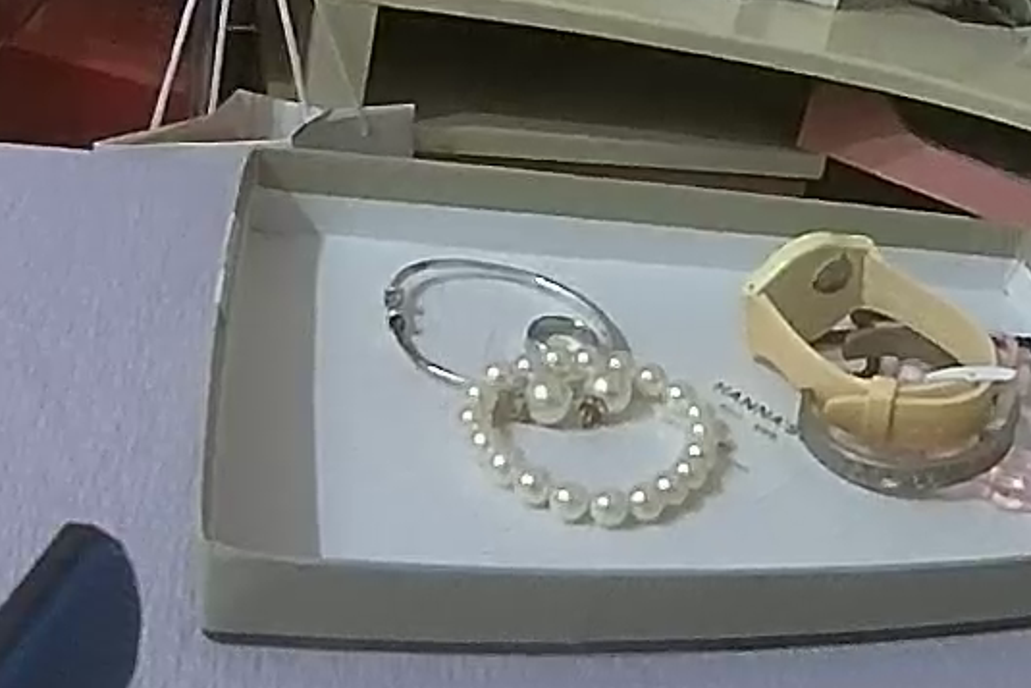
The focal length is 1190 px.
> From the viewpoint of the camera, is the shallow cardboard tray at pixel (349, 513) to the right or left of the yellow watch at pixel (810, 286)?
Left
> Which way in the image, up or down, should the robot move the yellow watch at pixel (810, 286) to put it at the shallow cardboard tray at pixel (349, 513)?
Down
